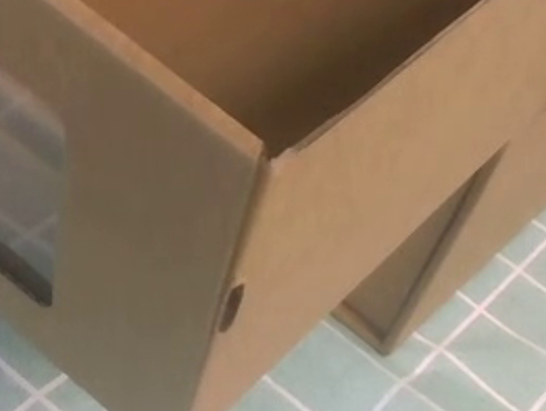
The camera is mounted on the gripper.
the surface at (399, 172) depth value (cm) = 30.8
further back: the surface at (392, 282) or the surface at (205, 326) = surface at (392, 282)
camera range to the surface at (126, 295) (cm) = 28.4
far object the surface at (184, 34) vs the surface at (236, 395) = surface at (184, 34)
the surface at (444, 128) camera depth (cm) = 31.9
distance between the surface at (236, 395) and the surface at (444, 128) (cm) = 8.7
